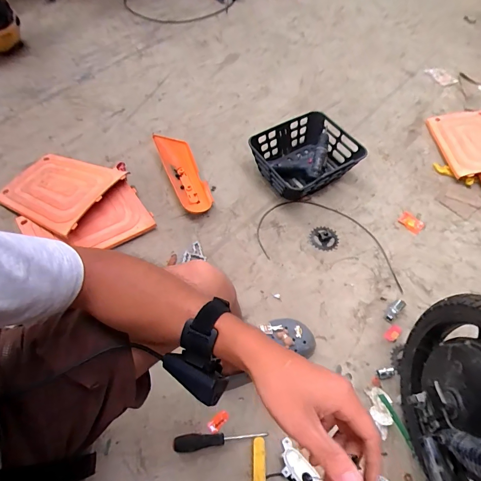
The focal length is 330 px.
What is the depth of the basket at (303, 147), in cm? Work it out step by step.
Edges: (261, 175), (347, 132)
Physical size across the line of sight ≈ 32.5 cm
Apparent size = √((347 − 261)² + (175 − 132)²) = 96 px
Distance from the camera = focal length × physical size ÷ apparent size = 330 × 32.5 ÷ 96 = 111.7 cm
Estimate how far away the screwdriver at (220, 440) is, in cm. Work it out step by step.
Edges: (173, 448), (266, 433)
Physical size across the line of sight ≈ 20.4 cm
Apparent size = √((266 − 173)² + (448 − 433)²) = 94 px
Distance from the camera = focal length × physical size ÷ apparent size = 330 × 20.4 ÷ 94 = 71.6 cm
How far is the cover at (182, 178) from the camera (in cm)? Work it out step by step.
Edges: (165, 136), (203, 213)
Physical size across the line of sight ≈ 28.7 cm
Apparent size = √((203 − 165)² + (213 − 136)²) = 86 px
Distance from the camera = focal length × physical size ÷ apparent size = 330 × 28.7 ÷ 86 = 110.1 cm
